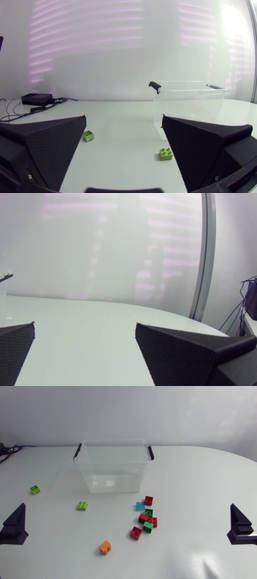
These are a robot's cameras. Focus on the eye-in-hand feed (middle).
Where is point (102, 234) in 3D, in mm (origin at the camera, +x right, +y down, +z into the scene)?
(-116, -264, 747)

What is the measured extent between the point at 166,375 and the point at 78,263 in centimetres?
73.9

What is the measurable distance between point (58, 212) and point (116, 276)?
1.381ft

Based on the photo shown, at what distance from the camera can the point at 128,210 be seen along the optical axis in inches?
29.80

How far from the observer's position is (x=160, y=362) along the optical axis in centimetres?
7.8

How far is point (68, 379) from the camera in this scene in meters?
0.275

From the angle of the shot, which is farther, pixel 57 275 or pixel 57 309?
pixel 57 275

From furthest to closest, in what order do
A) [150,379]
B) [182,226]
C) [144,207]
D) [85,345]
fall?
[182,226] → [144,207] → [85,345] → [150,379]

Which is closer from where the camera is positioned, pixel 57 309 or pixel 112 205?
pixel 57 309

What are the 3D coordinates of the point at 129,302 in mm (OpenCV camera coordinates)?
(5, 70, 869)

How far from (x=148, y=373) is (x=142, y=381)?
0.032 meters

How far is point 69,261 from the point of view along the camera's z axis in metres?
0.730

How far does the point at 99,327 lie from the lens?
526mm

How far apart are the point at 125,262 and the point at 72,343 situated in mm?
511

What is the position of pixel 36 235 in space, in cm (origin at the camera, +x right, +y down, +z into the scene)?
(-41.9, -26.1, 65.3)

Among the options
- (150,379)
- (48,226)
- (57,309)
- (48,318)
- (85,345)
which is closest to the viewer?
(150,379)

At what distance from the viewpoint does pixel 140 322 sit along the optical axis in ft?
2.024

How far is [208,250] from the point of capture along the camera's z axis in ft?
2.133

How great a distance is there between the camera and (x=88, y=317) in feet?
1.948

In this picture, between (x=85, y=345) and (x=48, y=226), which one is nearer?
(x=85, y=345)

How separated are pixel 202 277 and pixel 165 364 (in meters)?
0.700

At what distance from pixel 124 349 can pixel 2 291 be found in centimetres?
39.0

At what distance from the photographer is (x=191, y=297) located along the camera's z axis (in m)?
0.987
